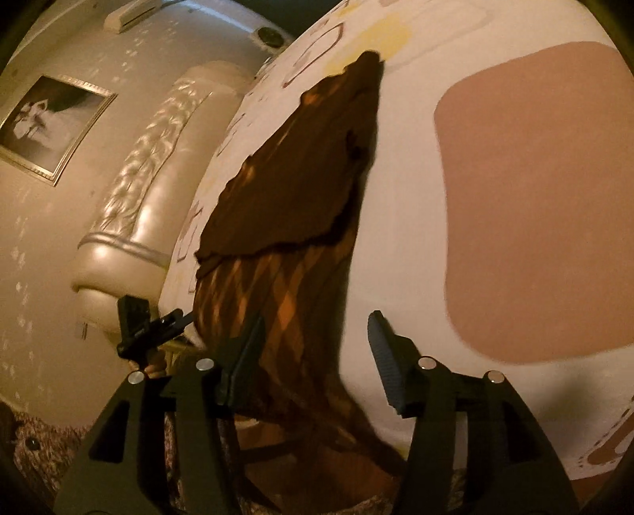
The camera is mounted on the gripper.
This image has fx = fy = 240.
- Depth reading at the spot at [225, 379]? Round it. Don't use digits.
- Seven centimetres.
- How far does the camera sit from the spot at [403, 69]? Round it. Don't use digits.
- Seventeen centimetres.
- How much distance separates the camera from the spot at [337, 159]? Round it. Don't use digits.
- Nineteen centimetres.
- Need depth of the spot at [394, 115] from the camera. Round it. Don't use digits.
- Sixteen centimetres.
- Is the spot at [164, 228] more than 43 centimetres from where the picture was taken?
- Yes.
